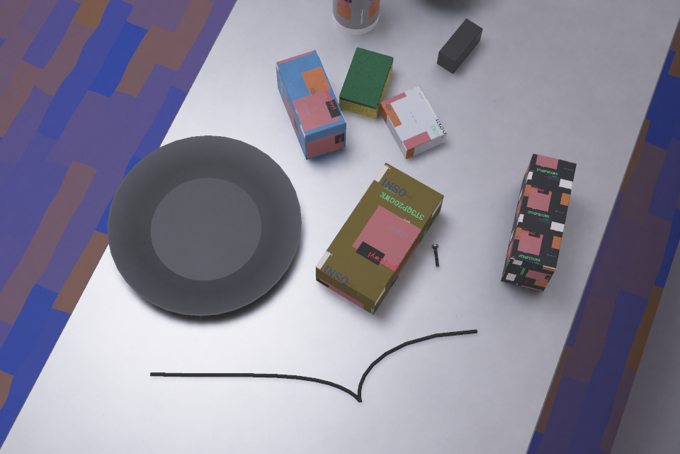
distance camera the spot at pixel (472, 54)
[m] Use a full sentence.
The z-distance from the camera to the spot at pixel (472, 54) is 1.65 m.
distance camera the box seen at (539, 223)
[m] Use a full sentence.
The z-distance from the camera to the box seen at (539, 223) is 1.45 m.
distance camera the plate seen at (204, 225)
[m] Use a full sentence.
The z-distance from the camera to the plate seen at (204, 225) is 1.54 m.
distance camera the block seen at (459, 46)
[m] Use a full sentence.
The z-distance from the camera to the block seen at (459, 46) is 1.61 m.
distance camera the spot at pixel (171, 159)
[m] Use a full sentence.
The z-distance from the camera to the spot at pixel (171, 159) is 1.56 m.
distance camera the spot at pixel (246, 13)
[m] Use a full sentence.
The z-distance from the camera to the spot at pixel (246, 13) is 1.67 m.
